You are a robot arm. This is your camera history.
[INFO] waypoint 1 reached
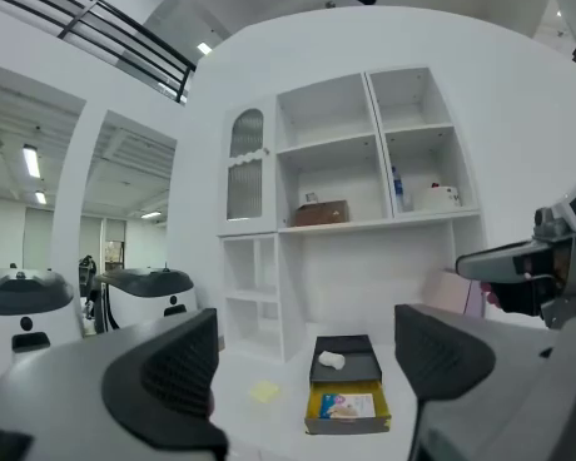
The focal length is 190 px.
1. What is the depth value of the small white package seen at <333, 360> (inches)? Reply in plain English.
The small white package seen at <333, 360> sits about 20.3 inches away.
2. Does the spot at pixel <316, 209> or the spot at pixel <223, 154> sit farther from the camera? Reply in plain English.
The farther one is the spot at pixel <223, 154>.
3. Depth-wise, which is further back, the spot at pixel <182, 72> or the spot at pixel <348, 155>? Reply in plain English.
The spot at pixel <182, 72> is further.
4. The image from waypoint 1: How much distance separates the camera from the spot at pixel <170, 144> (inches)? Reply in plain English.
It's 74.7 inches away.
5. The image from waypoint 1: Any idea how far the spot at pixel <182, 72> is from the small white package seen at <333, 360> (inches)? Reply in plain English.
About 132.8 inches.
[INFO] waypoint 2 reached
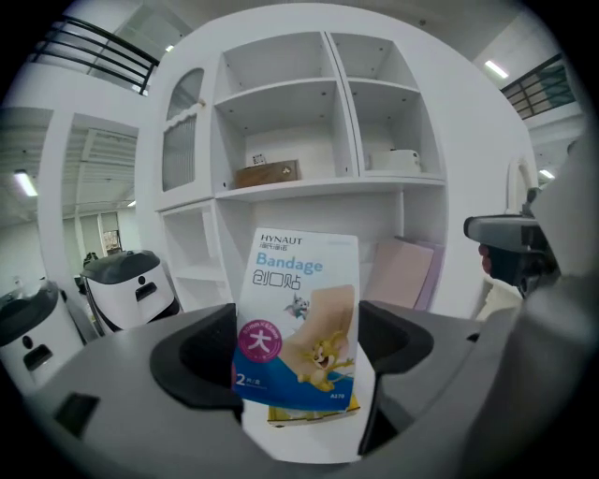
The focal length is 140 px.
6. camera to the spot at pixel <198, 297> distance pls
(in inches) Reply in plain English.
About 22.0 inches from the camera.
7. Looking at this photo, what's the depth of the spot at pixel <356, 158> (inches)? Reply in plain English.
I'd estimate 12.6 inches.
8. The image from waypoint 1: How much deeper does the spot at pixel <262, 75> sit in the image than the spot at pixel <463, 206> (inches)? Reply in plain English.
Estimated 31.5 inches.
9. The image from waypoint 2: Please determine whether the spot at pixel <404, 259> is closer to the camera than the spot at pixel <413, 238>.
Yes
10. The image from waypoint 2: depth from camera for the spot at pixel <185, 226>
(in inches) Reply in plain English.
About 20.8 inches from the camera.
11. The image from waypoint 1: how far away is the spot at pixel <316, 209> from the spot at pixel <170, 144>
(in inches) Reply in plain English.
I'd say 82.0 inches.
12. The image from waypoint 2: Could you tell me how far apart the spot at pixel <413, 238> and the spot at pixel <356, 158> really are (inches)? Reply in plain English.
Best guess: 16.8 inches.
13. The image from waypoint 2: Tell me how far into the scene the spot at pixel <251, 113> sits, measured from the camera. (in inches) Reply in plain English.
About 16.1 inches.
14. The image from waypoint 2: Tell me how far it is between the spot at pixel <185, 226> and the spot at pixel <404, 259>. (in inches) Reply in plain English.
34.2 inches or so.
